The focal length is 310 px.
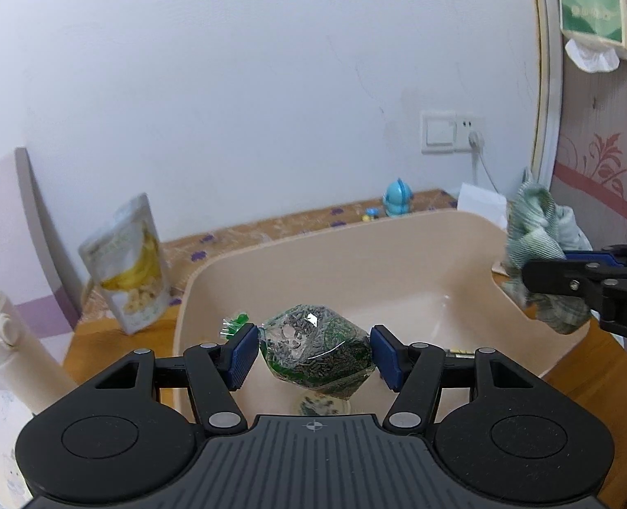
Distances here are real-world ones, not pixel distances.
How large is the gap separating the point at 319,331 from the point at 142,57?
1.681ft

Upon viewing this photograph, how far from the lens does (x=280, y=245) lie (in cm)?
27.9

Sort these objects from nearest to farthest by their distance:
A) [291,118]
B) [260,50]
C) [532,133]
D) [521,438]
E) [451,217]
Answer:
[521,438]
[451,217]
[260,50]
[291,118]
[532,133]

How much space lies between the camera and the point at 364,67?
468mm

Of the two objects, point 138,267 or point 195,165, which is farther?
point 195,165

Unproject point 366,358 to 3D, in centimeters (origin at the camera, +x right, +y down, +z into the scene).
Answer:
(2.4, 4.7, 13.0)

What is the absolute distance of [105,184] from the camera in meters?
0.458

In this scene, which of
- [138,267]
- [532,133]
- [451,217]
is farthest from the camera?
[532,133]

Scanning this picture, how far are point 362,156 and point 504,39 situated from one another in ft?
1.548

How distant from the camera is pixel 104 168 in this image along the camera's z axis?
0.442 metres

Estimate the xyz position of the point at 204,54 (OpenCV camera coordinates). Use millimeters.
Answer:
(-177, -324, 395)

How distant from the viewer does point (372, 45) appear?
17.59 inches

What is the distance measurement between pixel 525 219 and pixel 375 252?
6.98 inches

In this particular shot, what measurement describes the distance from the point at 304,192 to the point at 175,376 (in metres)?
0.508

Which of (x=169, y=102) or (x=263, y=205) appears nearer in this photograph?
(x=169, y=102)

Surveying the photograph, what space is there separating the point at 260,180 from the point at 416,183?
12.89 inches

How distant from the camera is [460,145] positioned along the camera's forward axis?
59.0cm

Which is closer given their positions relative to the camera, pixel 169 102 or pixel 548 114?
pixel 169 102

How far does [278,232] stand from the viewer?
1.742 feet

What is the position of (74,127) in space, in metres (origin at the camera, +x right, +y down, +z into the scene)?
(-0.425, -0.227, 0.384)

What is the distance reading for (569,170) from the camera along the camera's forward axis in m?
0.564

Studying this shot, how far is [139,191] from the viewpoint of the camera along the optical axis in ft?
1.594

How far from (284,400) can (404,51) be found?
23.10 inches
